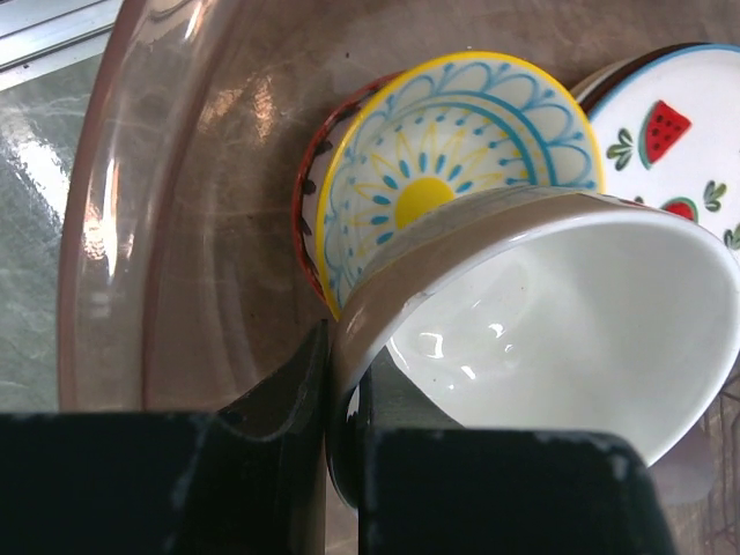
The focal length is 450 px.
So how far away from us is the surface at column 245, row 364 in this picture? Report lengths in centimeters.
The depth is 25.2 centimeters.

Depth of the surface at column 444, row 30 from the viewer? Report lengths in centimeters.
Somewhere near 23.9 centimeters.

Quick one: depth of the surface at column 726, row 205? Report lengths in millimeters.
It's 283 millimeters away.

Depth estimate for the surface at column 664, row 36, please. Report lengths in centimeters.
The depth is 29.0 centimeters.

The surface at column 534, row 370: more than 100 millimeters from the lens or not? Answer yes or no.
yes

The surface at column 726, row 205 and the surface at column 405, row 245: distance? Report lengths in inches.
About 10.9 inches.

